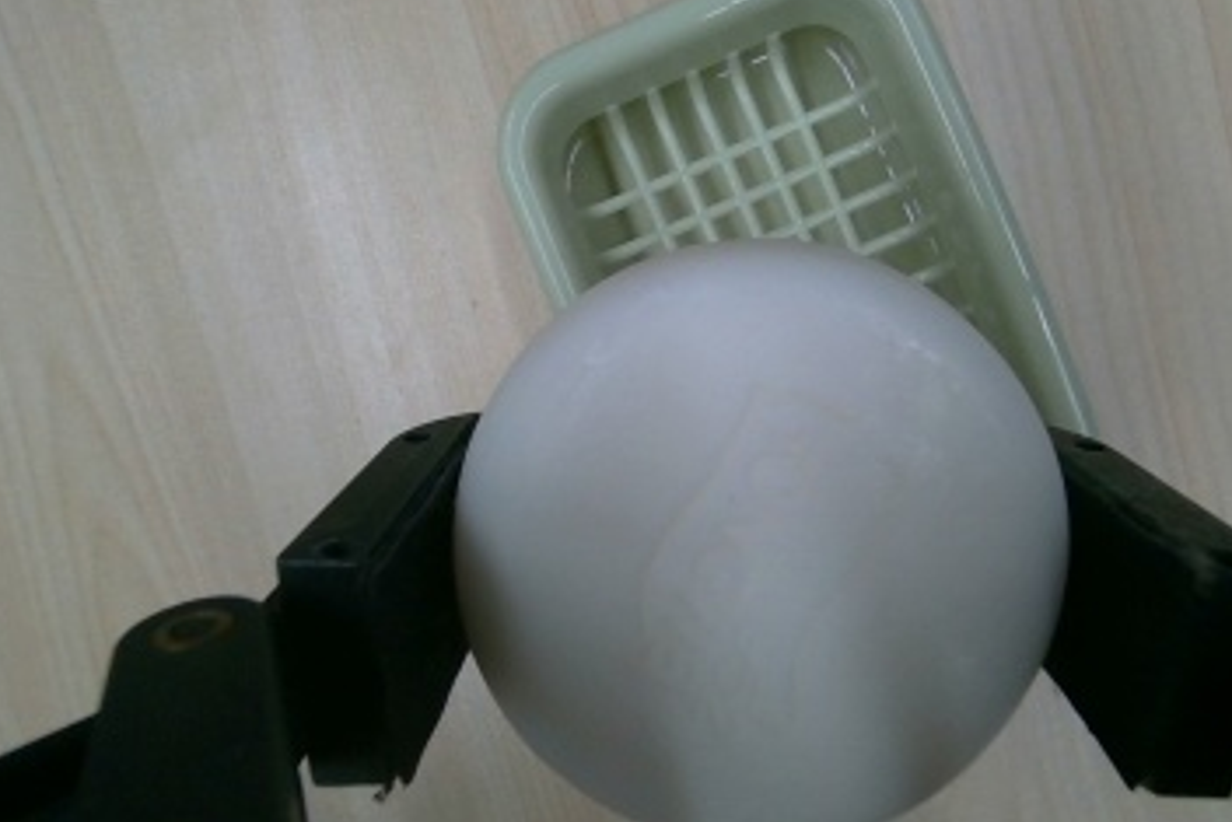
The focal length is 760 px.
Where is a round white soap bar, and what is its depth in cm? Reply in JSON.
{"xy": [761, 547], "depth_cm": 6.7}
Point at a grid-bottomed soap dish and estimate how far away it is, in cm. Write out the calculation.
Position in the image: (754, 117)
Edges: (515, 95), (1009, 212)
Apparent size = sqrt((1009 - 515)^2 + (212 - 95)^2) = 508 px
True size: about 9.4 cm
Depth = focal length * true size / apparent size = 760 * 9.4 / 508 = 14.1 cm
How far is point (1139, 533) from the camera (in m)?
0.071
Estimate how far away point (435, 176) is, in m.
0.177
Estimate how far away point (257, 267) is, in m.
0.179
